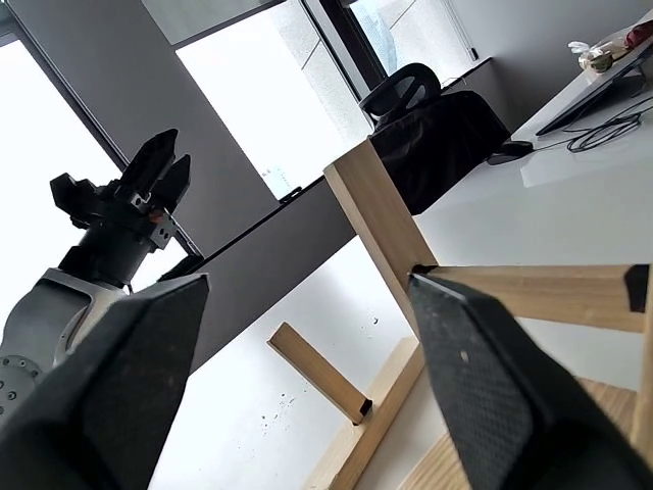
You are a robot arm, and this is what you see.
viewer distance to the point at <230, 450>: 16 inches.
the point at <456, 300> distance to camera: 3 inches.
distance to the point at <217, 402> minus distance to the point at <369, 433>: 11 inches.
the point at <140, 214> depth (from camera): 10 inches.
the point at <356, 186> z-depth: 8 inches.
